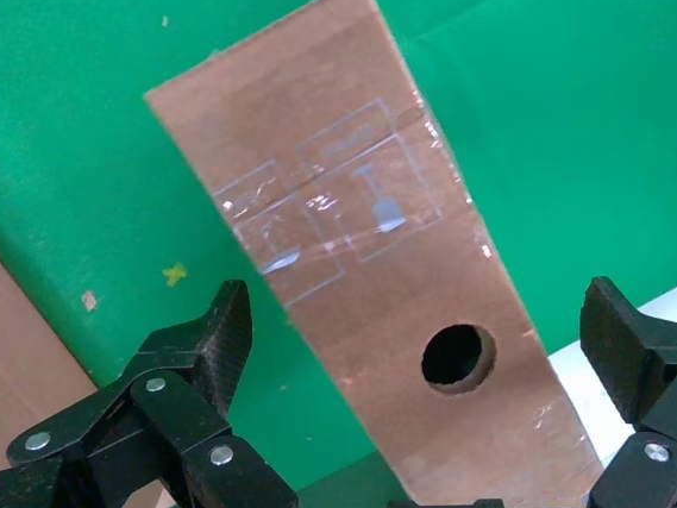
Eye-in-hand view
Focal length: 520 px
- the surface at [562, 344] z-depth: 416 millimetres.
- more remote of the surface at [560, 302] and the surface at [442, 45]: The surface at [560, 302].
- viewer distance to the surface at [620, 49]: 348 millimetres.
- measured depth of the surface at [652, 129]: 365 millimetres.
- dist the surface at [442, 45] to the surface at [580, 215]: 163 millimetres.
